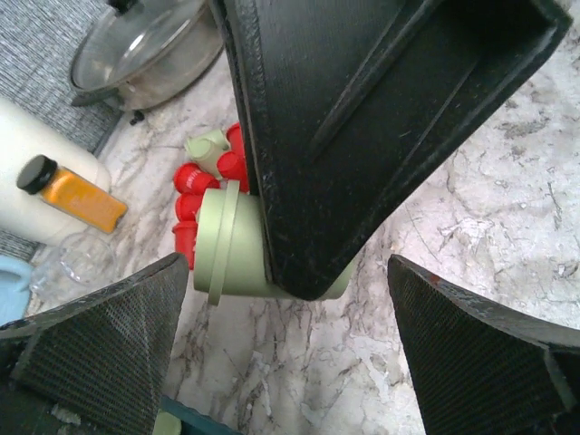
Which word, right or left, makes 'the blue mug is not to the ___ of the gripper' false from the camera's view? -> left
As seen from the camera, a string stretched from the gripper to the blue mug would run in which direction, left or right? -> left
